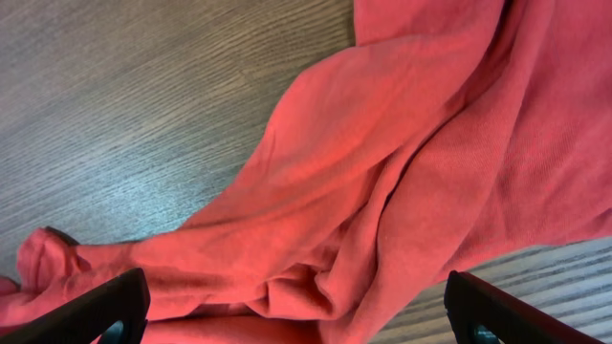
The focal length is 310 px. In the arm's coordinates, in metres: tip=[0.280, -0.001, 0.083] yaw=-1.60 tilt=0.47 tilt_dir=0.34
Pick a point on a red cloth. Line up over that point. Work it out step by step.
Red cloth: pixel (427, 166)
Spot straight below the gripper: (329, 235)
Offset right in the picture ≈ 0.051 m
Offset up in the picture ≈ 0.039 m
Picture right, in the arm's axes = (cos(yaw), sin(yaw)) = (cos(-1.60), sin(-1.60)) = (-0.029, -1.000)
Picture up, in the arm's axes = (-sin(yaw), cos(yaw)) = (1.000, -0.029)
Move = offset right × picture right + offset up × picture up = 0.051 × (-0.029, -1.000) + 0.039 × (1.000, -0.029) = (0.038, -0.052) m
Target = tip + move = (0.280, -0.001) + (0.038, -0.052) = (0.318, -0.053) m
Distance to move = √(0.038² + (-0.052)²) = 0.064 m
Lined up to begin with (within 0.02 m)? 0.064 ≥ 0.02, so no
